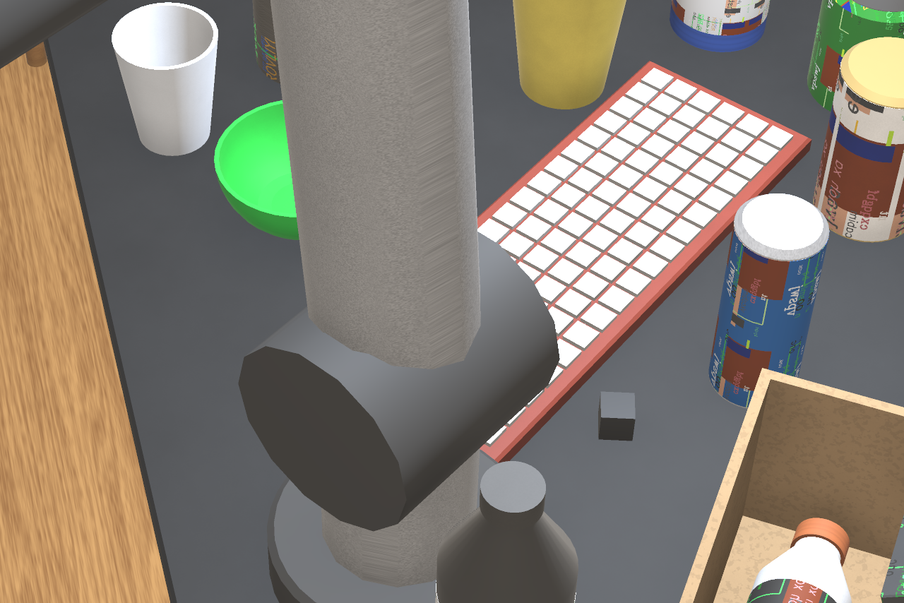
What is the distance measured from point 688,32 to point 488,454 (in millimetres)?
417

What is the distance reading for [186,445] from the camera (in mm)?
1204

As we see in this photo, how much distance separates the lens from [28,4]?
97.3 cm

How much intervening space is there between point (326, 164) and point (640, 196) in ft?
1.554

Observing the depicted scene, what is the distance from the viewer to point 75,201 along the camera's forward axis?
2.699 meters

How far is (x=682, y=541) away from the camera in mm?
1164

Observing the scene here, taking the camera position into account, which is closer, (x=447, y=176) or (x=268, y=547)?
(x=447, y=176)

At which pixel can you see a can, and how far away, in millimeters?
(767, 293), 1157 millimeters

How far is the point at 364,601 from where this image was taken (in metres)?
1.089

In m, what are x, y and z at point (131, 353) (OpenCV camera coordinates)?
(-0.194, 0.031, 1.252)

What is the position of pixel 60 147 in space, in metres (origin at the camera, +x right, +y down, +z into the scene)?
(-0.524, -0.205, 2.769)

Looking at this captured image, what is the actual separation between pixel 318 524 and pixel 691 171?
38.3 centimetres

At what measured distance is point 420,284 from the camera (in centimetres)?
94.1

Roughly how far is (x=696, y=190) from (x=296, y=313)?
10.73 inches

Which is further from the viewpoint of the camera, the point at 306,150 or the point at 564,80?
the point at 564,80

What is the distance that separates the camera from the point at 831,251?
4.353 feet

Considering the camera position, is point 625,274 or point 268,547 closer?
point 268,547

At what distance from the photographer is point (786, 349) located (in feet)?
3.912
